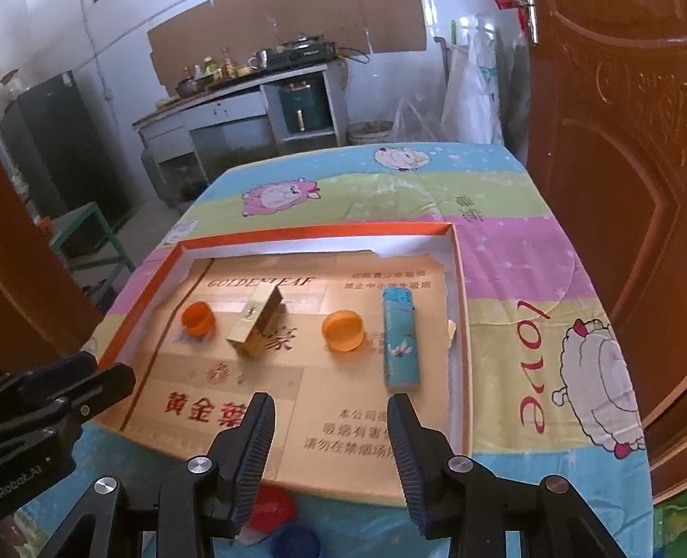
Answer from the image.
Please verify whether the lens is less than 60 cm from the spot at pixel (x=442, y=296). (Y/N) Y
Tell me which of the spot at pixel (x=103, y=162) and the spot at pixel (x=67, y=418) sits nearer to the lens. the spot at pixel (x=67, y=418)
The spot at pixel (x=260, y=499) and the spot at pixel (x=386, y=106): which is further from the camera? the spot at pixel (x=386, y=106)
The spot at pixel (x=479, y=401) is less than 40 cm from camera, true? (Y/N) Y
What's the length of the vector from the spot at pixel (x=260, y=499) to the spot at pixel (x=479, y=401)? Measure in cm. 14.9 cm
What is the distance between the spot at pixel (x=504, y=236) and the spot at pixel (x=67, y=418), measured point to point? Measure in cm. 37.3 cm
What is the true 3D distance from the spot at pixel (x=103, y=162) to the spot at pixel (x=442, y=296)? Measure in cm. 293.7 cm
